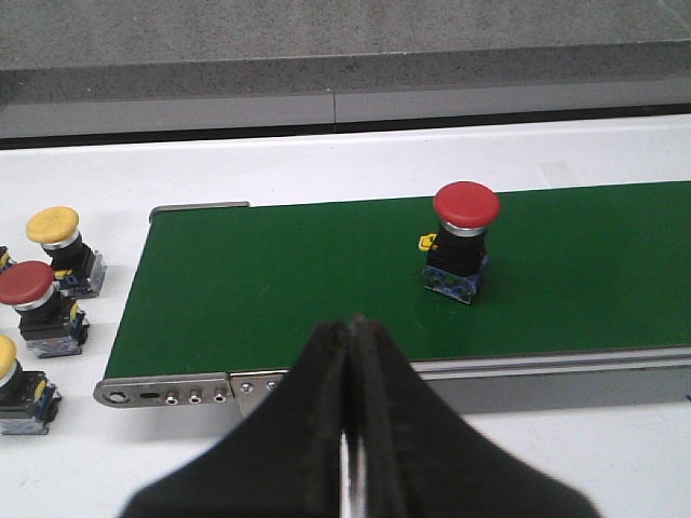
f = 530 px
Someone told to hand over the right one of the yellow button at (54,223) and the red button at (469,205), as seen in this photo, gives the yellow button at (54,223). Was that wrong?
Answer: yes
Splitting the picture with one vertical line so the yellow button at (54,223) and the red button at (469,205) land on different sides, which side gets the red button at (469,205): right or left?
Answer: right
